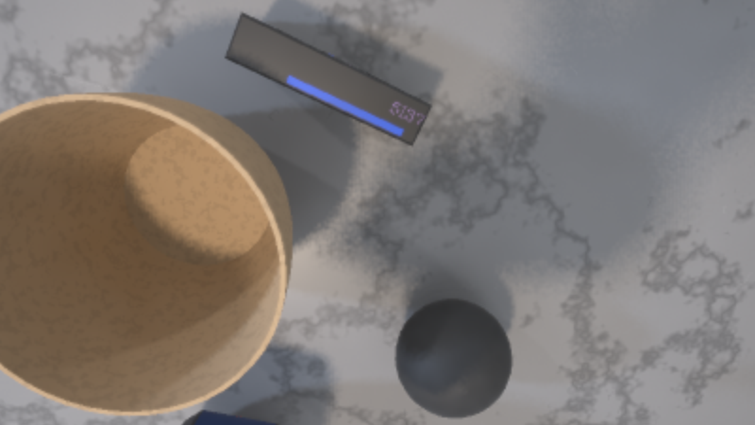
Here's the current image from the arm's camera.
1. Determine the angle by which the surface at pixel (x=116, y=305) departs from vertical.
12 degrees
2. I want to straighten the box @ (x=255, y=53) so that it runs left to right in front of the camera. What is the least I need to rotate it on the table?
25 degrees
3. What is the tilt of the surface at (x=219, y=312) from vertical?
13 degrees
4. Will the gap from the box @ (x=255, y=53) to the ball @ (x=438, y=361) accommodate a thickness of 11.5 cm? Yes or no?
no
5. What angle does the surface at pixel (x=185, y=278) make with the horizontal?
70 degrees
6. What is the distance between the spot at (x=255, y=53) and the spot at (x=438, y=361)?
10.3 cm
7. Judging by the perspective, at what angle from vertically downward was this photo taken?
16 degrees
